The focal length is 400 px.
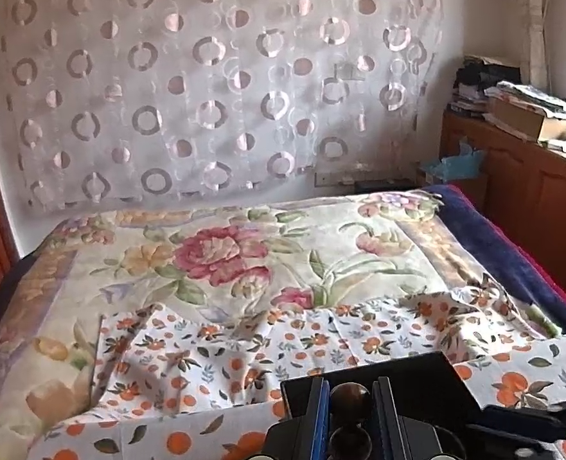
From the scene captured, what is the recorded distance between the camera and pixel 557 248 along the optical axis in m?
1.36

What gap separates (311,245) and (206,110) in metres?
1.12

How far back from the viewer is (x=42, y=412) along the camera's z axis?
53.8 centimetres

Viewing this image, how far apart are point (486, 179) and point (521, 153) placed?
0.27m

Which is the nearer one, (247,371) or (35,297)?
(247,371)

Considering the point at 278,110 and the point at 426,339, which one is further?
the point at 278,110

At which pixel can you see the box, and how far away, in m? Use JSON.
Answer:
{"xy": [436, 378], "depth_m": 0.266}

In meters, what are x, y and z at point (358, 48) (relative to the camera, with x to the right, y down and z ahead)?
(0.345, -0.946, 1.864)

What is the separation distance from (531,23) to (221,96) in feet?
5.36

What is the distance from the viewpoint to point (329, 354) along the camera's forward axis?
71.5 cm

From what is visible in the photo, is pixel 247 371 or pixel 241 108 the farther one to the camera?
pixel 241 108

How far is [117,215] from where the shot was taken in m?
1.29

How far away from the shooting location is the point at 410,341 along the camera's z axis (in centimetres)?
71.8

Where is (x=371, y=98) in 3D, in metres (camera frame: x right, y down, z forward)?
(0.439, -0.707, 1.985)

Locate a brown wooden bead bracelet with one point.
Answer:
[349,452]

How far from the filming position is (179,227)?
49.06 inches

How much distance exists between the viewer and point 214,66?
180.2 centimetres

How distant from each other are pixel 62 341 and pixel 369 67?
183.3 centimetres

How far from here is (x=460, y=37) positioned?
190.6cm
